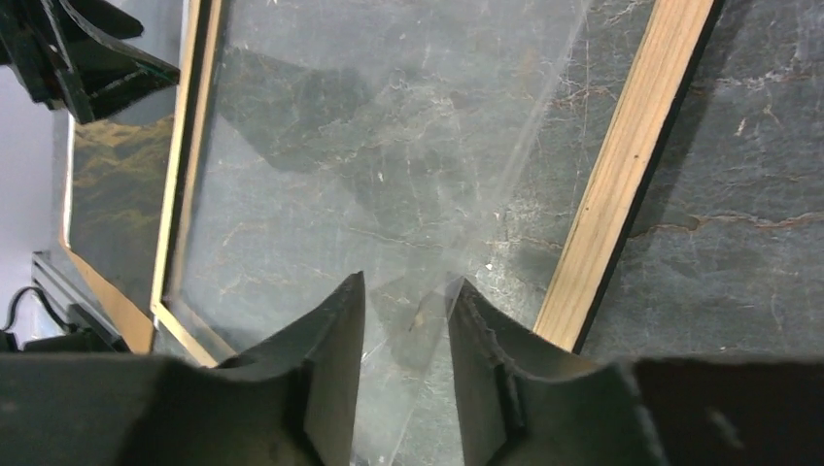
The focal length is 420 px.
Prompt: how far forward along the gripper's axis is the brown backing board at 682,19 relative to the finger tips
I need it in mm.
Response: 67 mm

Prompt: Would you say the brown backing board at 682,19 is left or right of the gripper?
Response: Right

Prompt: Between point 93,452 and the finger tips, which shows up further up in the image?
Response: The finger tips

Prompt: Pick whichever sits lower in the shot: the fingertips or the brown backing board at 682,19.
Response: The fingertips

